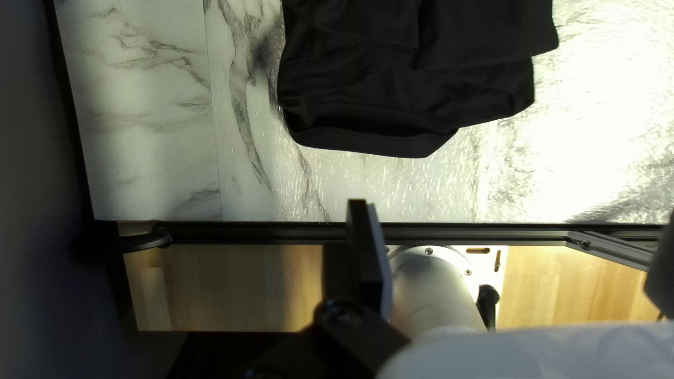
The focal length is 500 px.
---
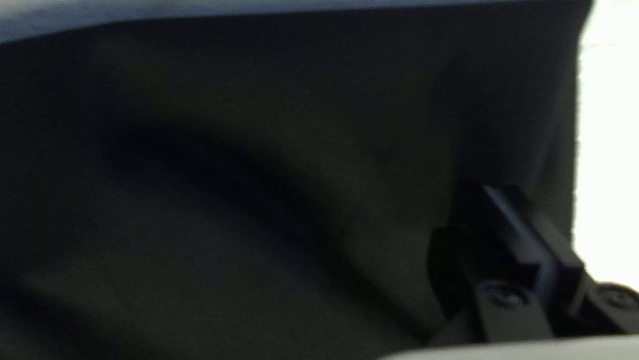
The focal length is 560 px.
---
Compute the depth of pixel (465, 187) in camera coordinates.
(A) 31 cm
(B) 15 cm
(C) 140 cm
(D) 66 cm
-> B
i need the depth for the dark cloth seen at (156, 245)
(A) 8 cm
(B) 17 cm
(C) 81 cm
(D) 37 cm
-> B
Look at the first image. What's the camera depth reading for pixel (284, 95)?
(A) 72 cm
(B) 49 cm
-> B
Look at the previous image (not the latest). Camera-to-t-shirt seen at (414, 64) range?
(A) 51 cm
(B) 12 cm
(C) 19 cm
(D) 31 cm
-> A
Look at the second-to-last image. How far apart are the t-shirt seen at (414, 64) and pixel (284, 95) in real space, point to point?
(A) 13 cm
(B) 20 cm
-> A
